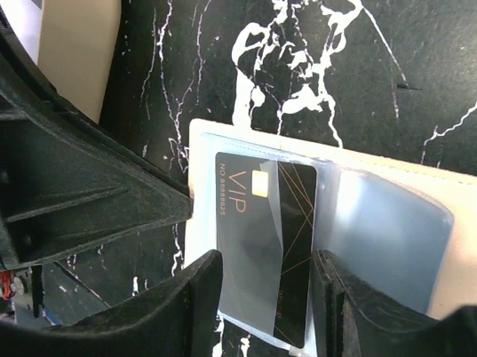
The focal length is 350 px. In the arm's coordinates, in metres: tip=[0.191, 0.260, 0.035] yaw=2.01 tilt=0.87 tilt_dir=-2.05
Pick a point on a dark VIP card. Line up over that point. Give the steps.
Dark VIP card: at (265, 195)
Spot straight below the gripper: (278, 250)
Offset right in the picture ≈ -0.007 m
Offset up in the picture ≈ 0.023 m
Picture right, in the arm's axes = (cos(yaw), sin(yaw)) = (cos(2.01), sin(2.01)) = (-0.425, 0.905)
Picture up, in the arm's axes = (-sin(yaw), cos(yaw)) = (-0.905, -0.425)
Move = offset right · picture right + offset up · picture up = -0.007 · (-0.425, 0.905) + 0.023 · (-0.905, -0.425) = (-0.018, -0.016) m
Target = tip + move = (0.191, 0.260) + (-0.018, -0.016) = (0.173, 0.244) m
Length of the move = √((-0.018)² + (-0.016)²) = 0.024 m
Lined up already (within 0.02 m)? 0.024 ≥ 0.02, so no
